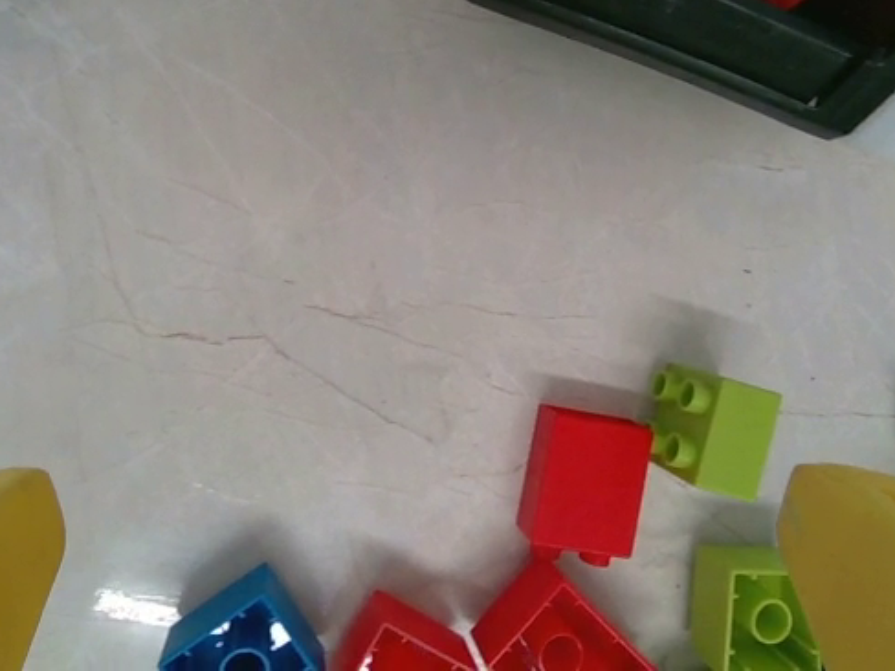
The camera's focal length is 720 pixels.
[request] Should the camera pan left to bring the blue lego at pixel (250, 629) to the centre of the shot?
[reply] Yes
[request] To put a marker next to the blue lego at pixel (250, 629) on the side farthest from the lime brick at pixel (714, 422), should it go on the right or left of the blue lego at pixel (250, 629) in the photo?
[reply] Left
